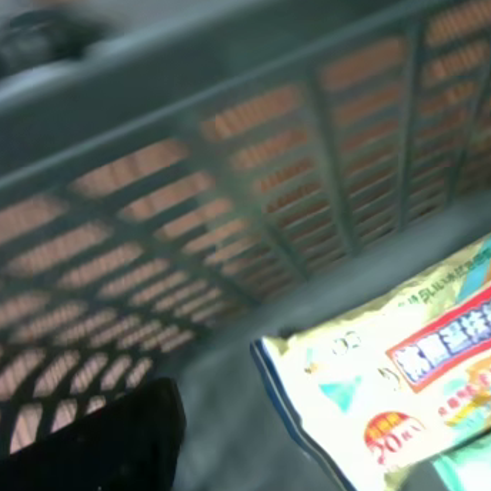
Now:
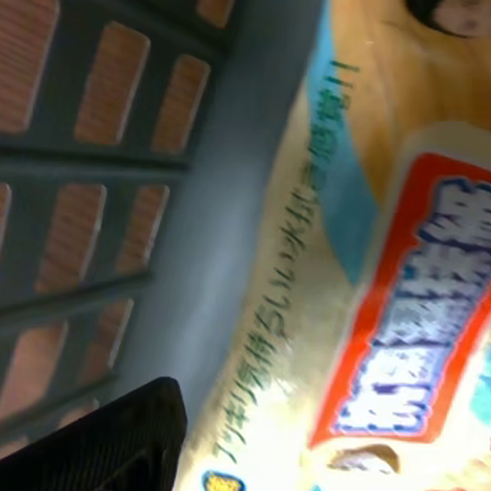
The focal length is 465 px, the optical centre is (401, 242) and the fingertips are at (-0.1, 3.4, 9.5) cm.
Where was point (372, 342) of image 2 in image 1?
[436, 330]
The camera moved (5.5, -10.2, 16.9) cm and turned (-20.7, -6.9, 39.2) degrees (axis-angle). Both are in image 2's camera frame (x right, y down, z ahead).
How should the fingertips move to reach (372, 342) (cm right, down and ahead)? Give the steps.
Match in image 1: (436, 330)
Lens distortion: small
With the camera's turn undone = (436, 330) rotated by (20.7, 6.9, -39.2) degrees = (482, 110)
Disparity in y = 110 − 342 = -232 px
Pixels from centre = 110 − 242 = -132 px
Depth = (focal length × move down − pixels from centre × move ahead) ÷ disparity = (465 × (-10.2) − (-132) × 16.9) ÷ (-232) = (-4743 − (-2230.8)) ÷ (-232) = -2512.2 ÷ (-232) = 10.8 cm
Right of the camera = (x − centre x) × depth ÷ focal length = (372 − 401) × 10.8 ÷ 465 = -0.7 cm
Down from the camera = (y − centre y) × depth ÷ focal length = (342 − 242) × 10.8 ÷ 465 = 2.3 cm
Offset = (right, down, depth) − fingertips = (-0.7, 2.3, 10.8) − (-0.1, 3.4, 9.5) = (-0.6, -1.1, 1.3) cm
Would the fingertips close on that exact spot? no
